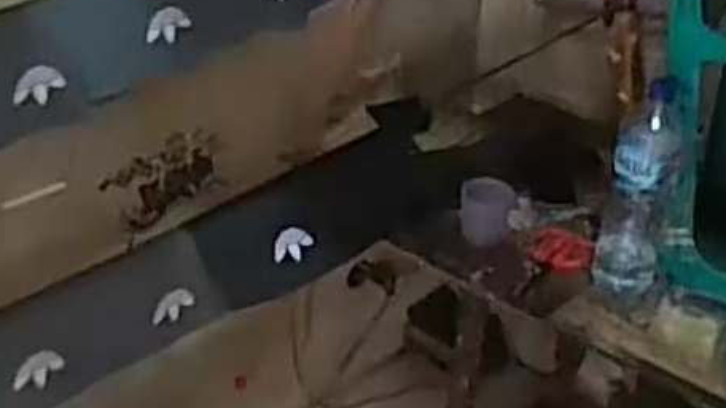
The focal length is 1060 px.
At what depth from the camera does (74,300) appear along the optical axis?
130.8 centimetres

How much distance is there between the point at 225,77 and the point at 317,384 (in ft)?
2.517

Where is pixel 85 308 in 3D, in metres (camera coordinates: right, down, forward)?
(-0.339, 0.128, 1.311)

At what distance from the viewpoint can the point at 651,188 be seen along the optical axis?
138.4 cm

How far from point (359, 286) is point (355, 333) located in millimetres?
101

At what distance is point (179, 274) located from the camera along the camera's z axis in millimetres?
1332

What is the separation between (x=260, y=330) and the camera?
2.008 meters

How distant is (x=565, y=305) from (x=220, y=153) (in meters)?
0.603

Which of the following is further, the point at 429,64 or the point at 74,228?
the point at 429,64

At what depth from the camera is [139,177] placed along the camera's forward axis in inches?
64.61

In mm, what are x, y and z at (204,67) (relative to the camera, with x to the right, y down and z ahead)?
(-238, -204, 1618)

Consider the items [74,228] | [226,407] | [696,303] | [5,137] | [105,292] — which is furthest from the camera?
[226,407]

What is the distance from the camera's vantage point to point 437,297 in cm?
238.6

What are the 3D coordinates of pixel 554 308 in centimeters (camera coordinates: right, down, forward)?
(27.4, 14.9, 149.4)

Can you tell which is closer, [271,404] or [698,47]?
[698,47]

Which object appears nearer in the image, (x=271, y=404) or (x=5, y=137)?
(x=5, y=137)

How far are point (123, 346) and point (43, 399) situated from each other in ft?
0.369

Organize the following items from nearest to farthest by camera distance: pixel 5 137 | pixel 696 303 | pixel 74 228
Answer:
pixel 5 137 → pixel 696 303 → pixel 74 228

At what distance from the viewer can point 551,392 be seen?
227.0 centimetres

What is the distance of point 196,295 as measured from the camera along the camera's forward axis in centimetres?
133.5

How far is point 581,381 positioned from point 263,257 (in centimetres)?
114.9

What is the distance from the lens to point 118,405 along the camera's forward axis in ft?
6.055

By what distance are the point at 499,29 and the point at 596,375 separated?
0.785 m
